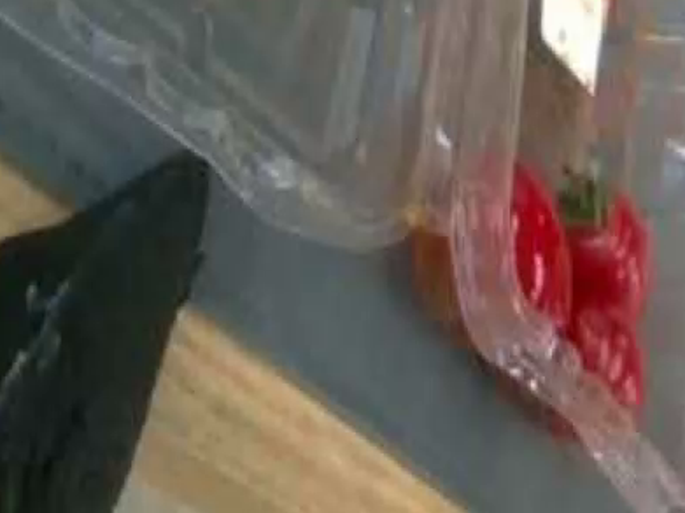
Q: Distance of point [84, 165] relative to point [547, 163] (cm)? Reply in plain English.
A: Point [547, 163] and point [84, 165] sit about 11 cm from each other.
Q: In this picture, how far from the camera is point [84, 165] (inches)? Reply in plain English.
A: Relative to the camera, point [84, 165] sits at a depth of 5 in.
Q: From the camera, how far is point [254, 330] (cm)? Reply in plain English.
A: The distance from the camera to point [254, 330] is 14 cm.
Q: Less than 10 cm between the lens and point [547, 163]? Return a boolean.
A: false
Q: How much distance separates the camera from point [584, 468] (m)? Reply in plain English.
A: From where the picture was taken, point [584, 468] is about 0.21 m away.
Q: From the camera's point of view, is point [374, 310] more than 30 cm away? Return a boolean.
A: false
